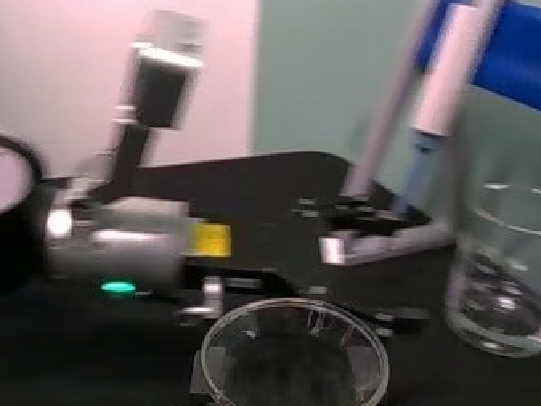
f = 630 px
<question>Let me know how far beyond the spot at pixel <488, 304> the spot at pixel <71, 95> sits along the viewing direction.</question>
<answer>approximately 0.512 meters</answer>
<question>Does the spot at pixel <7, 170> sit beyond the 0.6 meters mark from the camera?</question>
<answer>no</answer>
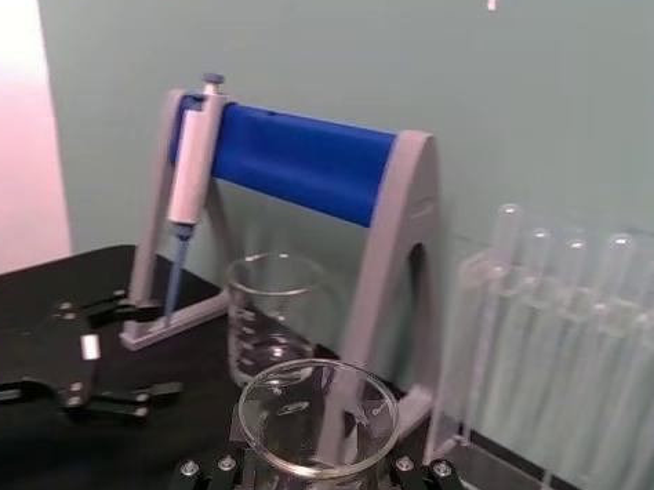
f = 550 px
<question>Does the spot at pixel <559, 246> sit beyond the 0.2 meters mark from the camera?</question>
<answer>yes</answer>
